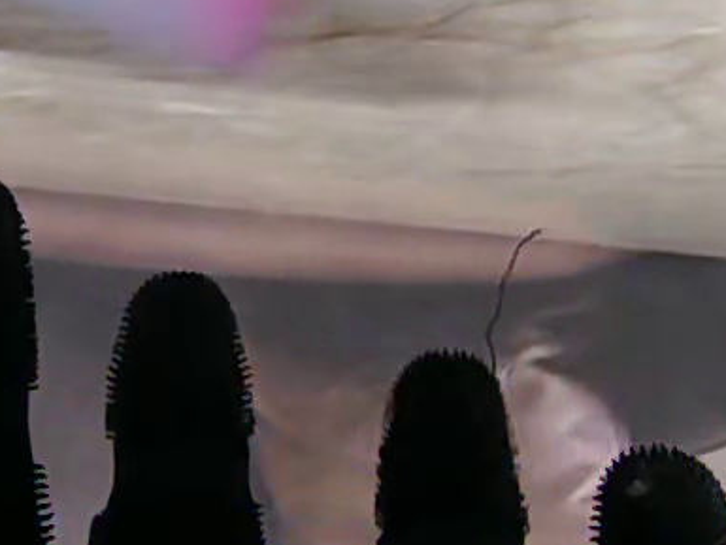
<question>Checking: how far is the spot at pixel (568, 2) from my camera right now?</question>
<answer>132 mm.</answer>
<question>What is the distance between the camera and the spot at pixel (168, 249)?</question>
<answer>490 mm.</answer>
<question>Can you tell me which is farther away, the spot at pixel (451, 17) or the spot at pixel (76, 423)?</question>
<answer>The spot at pixel (76, 423).</answer>
